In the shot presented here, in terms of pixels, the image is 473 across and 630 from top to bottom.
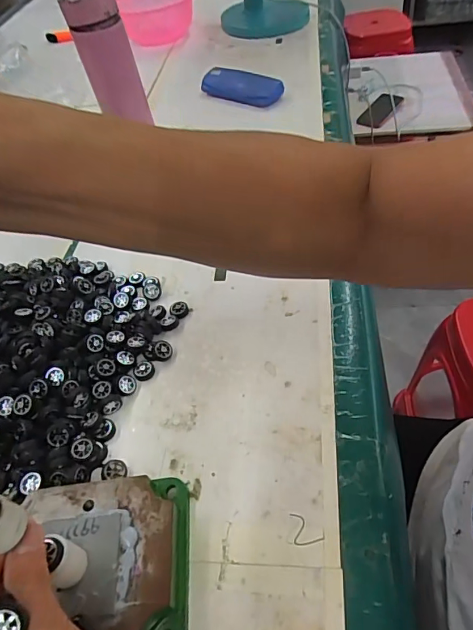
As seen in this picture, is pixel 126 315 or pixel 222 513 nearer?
pixel 222 513

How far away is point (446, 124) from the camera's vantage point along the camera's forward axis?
1209mm

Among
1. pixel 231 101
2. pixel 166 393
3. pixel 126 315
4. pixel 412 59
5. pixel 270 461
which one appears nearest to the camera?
pixel 270 461

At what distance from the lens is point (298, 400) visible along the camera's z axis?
1.321ft

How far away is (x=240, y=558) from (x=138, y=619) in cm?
7.7

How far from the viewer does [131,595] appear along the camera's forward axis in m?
0.298

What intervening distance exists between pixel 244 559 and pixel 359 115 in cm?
125.8

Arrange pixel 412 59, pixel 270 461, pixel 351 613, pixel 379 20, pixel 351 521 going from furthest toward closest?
pixel 379 20, pixel 412 59, pixel 270 461, pixel 351 521, pixel 351 613

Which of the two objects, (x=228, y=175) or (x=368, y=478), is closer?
(x=228, y=175)

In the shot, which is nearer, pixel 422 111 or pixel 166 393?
pixel 166 393

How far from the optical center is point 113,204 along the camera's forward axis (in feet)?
0.665

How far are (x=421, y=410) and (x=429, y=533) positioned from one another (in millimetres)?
875

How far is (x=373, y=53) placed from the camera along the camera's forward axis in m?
1.691

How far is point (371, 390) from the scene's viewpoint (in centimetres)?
40.2

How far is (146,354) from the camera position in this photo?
45.1cm

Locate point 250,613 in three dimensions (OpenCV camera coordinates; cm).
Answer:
(1.0, 20.2, 30.8)

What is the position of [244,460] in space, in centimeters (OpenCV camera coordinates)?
(0.8, 12.1, 37.7)

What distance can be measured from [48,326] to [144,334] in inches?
3.66

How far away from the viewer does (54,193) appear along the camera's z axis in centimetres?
18.8

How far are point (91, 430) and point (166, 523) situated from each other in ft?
0.386

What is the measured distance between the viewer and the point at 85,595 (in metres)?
0.296

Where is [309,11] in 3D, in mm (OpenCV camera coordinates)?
(164, -678, 994)

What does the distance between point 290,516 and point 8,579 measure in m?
0.189
